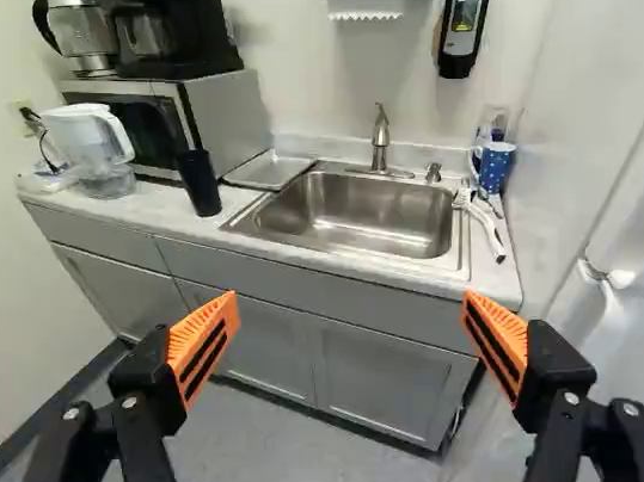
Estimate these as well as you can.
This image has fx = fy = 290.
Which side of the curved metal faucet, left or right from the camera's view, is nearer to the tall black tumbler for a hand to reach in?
Left.
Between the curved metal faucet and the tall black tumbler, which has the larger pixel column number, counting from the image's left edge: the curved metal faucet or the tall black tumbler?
The curved metal faucet.
